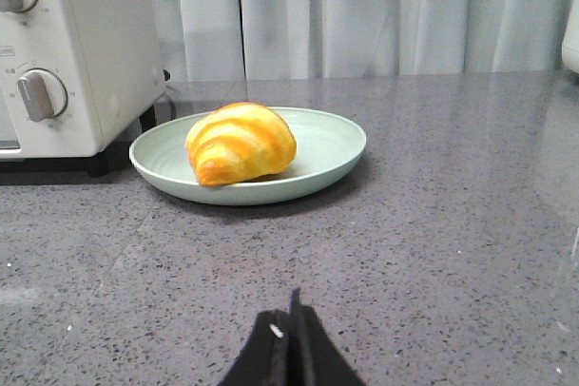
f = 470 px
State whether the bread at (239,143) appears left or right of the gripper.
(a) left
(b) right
(a) left
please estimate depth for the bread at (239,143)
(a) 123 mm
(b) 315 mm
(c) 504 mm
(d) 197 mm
(b) 315 mm
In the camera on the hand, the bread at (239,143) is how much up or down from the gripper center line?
7 mm up
